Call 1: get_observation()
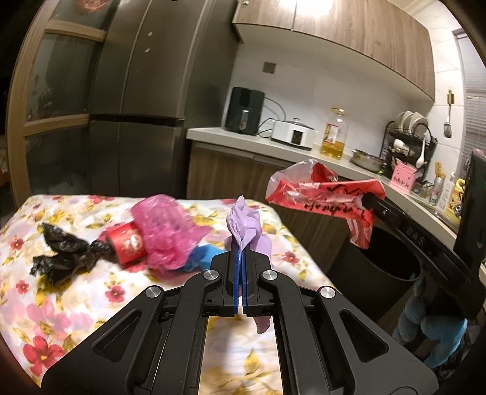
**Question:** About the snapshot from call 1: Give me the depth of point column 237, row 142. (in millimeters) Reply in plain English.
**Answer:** From the lens, point column 237, row 142 is about 824mm away.

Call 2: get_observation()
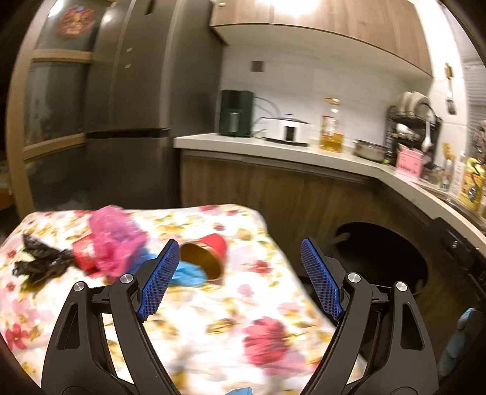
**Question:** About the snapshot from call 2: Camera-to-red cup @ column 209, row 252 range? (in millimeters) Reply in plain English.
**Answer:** The estimated depth of the red cup @ column 209, row 252 from the camera is 262mm.

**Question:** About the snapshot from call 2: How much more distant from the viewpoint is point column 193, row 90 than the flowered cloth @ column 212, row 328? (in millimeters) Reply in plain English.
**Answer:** Taking the flowered cloth @ column 212, row 328 as the reference, point column 193, row 90 is farther away by 715mm.

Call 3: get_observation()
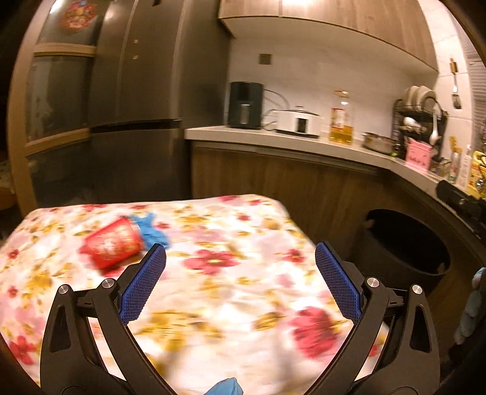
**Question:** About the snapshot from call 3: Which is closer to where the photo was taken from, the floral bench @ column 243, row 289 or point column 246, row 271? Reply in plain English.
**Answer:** Weighing the floral bench @ column 243, row 289 against point column 246, row 271 for camera distance, the nearer is the floral bench @ column 243, row 289.

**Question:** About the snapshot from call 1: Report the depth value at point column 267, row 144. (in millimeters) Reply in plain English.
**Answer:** The image puts point column 267, row 144 at a depth of 804mm.

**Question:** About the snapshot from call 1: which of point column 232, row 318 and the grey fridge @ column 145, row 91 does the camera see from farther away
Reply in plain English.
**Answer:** Of the pair point column 232, row 318 and the grey fridge @ column 145, row 91, the one farther out is the grey fridge @ column 145, row 91.

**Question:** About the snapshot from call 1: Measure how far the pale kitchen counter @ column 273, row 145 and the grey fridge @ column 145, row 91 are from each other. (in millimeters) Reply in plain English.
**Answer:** The 3D distance between the pale kitchen counter @ column 273, row 145 and the grey fridge @ column 145, row 91 comes to 660mm.

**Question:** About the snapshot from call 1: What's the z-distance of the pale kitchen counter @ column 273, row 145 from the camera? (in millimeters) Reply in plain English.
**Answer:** Seen from the camera, the pale kitchen counter @ column 273, row 145 lies at a depth of 819mm.

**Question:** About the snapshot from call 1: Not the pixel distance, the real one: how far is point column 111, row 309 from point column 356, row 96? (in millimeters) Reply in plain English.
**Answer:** The 3D distance between point column 111, row 309 and point column 356, row 96 comes to 1672mm.

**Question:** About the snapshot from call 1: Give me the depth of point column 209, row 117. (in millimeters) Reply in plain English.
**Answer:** In camera coordinates, point column 209, row 117 has a depth of 1070mm.

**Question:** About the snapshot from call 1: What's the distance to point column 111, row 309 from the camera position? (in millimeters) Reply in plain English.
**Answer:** As far as I can tell, point column 111, row 309 is 158mm from the camera.

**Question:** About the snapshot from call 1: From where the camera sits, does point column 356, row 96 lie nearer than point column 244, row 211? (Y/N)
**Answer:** N

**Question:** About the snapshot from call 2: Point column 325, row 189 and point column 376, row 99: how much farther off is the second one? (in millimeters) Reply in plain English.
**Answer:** The front-to-back separation from point column 325, row 189 back to point column 376, row 99 is 201mm.

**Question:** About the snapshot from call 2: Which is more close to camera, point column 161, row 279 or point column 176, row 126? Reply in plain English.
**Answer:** Point column 161, row 279 and point column 176, row 126 differ in depth, and the closer of them is point column 161, row 279.

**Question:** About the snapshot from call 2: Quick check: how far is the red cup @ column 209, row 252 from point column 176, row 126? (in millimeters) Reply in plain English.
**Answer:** A string stretched from the red cup @ column 209, row 252 to point column 176, row 126 would measure 765mm.

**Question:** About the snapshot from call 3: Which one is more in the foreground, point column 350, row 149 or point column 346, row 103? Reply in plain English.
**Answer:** Of point column 350, row 149 and point column 346, row 103, the shallower in depth is point column 350, row 149.

